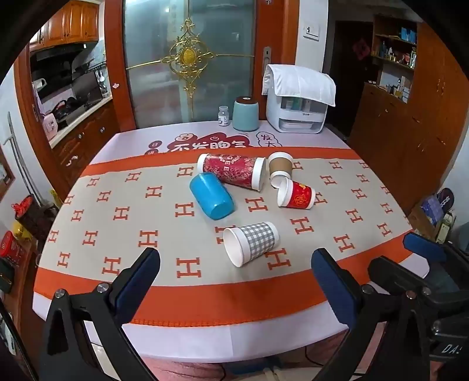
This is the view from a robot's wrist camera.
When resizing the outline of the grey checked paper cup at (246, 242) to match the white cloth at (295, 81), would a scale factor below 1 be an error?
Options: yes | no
yes
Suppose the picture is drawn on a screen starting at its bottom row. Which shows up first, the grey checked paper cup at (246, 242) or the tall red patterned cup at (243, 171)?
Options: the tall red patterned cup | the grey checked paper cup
the grey checked paper cup
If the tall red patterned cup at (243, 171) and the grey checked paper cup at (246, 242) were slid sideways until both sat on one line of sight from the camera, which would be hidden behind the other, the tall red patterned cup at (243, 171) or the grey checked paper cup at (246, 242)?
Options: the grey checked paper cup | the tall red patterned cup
the tall red patterned cup
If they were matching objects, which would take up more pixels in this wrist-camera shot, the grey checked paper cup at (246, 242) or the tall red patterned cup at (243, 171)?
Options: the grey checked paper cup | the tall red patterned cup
the grey checked paper cup
